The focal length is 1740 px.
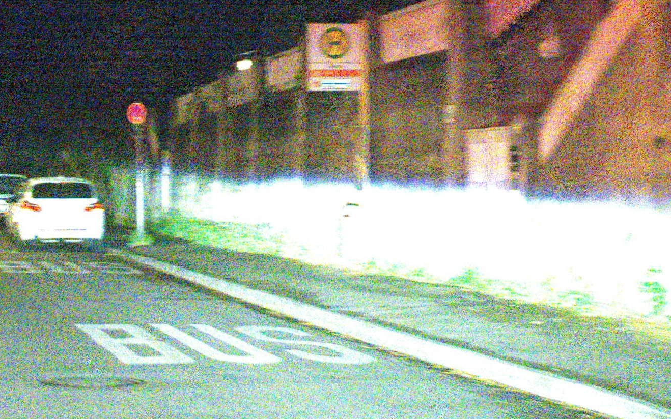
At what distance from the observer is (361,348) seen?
15603mm

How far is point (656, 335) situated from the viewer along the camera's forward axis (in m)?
14.3

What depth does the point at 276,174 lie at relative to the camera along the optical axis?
31.2 metres

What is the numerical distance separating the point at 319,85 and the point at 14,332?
12.4 metres

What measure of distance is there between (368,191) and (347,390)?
41.9 ft

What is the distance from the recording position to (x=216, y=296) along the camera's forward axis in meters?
21.8

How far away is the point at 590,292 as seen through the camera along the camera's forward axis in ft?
55.5

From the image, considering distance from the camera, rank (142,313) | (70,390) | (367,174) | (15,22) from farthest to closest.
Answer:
(15,22), (367,174), (142,313), (70,390)

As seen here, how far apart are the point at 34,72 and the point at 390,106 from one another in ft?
151

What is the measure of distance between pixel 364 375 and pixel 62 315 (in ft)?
19.8

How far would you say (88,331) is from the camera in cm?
1663

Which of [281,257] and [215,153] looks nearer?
[281,257]

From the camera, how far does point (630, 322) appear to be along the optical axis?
15264 millimetres

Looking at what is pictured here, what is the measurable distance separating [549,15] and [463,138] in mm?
1777

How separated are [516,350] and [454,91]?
7957mm

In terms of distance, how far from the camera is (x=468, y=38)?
20.9 metres

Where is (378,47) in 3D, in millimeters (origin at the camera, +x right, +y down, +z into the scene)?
(577, -2197, 23666)

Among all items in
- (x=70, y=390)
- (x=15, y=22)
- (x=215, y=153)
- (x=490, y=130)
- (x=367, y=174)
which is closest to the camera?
(x=70, y=390)

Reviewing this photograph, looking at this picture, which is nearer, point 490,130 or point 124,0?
point 490,130

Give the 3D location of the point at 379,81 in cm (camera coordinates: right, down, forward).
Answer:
(60, -174, 2369)

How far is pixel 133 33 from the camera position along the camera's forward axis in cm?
5371

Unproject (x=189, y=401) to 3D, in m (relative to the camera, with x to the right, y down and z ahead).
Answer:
(-0.96, 1.26, 11.49)
